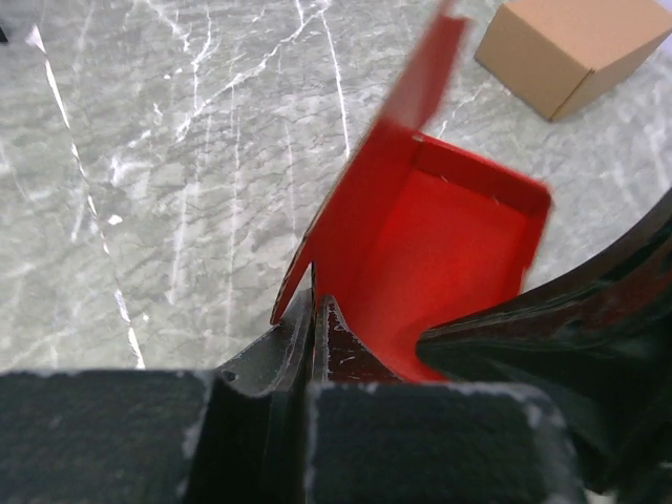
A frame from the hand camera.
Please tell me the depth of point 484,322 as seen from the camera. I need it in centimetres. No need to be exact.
15 cm.
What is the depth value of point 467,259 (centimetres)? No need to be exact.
23 cm.
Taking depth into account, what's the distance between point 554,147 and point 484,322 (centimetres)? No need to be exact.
25 cm.
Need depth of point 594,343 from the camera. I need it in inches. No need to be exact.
4 in.
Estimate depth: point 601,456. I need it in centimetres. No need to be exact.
12 cm.
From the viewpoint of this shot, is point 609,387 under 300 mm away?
Yep.
